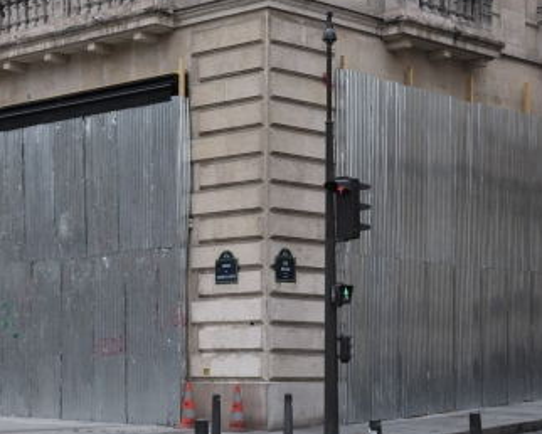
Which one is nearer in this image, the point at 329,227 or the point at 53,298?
the point at 329,227

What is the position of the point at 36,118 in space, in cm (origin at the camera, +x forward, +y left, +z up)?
(2718, 452, 190)

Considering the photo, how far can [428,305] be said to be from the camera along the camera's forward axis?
1030 inches

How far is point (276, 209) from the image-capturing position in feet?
77.3

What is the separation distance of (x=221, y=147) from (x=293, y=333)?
338cm

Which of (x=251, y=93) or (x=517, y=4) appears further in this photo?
(x=517, y=4)

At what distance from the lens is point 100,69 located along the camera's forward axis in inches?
1027

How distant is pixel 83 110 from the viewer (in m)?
26.3

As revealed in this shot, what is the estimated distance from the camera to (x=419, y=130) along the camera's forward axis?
26283 mm

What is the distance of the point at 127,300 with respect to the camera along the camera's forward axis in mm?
25137

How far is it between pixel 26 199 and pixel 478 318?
353 inches

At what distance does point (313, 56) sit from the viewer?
24466mm

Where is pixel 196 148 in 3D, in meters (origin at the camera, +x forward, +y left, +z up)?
(24.40, 1.29, 1.17)

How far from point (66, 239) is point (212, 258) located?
143 inches

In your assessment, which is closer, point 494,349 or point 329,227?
point 329,227

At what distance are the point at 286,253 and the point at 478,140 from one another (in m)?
5.92

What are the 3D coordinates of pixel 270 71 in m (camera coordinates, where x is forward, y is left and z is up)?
(23.64, 0.02, 2.41)

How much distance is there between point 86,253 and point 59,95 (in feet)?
10.3

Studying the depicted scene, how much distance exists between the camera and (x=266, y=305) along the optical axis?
915 inches

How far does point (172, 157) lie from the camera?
24.6 m

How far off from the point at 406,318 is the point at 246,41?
5.85 m
